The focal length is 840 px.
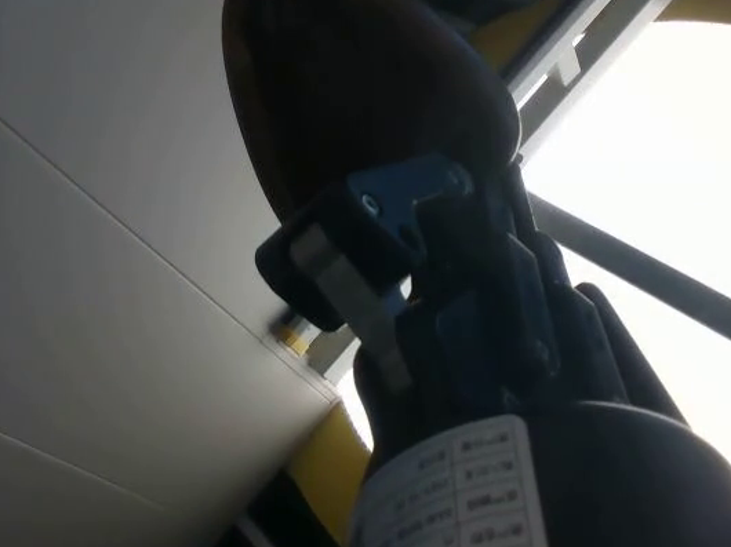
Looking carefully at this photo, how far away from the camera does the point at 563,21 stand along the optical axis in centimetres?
191.4

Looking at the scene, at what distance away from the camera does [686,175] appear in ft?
6.117

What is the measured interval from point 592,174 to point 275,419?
94.7 cm

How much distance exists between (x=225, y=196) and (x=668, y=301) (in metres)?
0.964

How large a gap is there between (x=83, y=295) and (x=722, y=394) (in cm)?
125.1

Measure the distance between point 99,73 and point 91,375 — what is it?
547 millimetres

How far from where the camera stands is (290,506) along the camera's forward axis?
210.1cm

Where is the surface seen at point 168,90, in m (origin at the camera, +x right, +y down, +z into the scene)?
(-0.312, -0.292, 1.344)

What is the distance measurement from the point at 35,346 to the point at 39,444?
0.216 meters

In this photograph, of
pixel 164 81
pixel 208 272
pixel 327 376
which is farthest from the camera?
pixel 327 376

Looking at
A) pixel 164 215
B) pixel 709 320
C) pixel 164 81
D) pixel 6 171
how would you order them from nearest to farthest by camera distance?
pixel 6 171, pixel 164 81, pixel 164 215, pixel 709 320

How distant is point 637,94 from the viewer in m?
1.992

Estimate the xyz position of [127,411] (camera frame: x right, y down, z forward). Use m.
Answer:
(-0.454, 0.264, 1.603)

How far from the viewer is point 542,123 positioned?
2.007 m

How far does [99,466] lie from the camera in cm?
162.7

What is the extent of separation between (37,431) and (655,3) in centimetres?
162.1

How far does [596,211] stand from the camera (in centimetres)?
196.7

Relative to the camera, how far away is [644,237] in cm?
188.0

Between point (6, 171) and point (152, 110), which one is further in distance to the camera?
point (152, 110)

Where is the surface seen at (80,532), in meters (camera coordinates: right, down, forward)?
(-0.569, 0.519, 1.682)

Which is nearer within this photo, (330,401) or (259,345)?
(259,345)

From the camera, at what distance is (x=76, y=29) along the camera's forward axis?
3.943 feet
